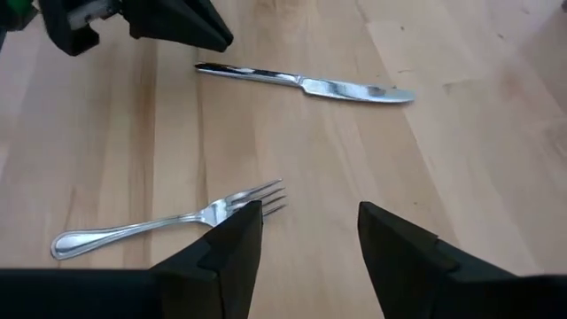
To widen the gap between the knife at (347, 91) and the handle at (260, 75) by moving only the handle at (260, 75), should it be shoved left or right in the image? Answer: Left
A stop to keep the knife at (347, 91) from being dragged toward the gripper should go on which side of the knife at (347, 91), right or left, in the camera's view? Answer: Left
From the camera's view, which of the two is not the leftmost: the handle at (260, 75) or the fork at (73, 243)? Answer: The handle
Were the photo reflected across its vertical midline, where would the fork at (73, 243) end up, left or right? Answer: Right
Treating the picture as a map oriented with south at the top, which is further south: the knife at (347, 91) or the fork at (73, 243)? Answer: The knife
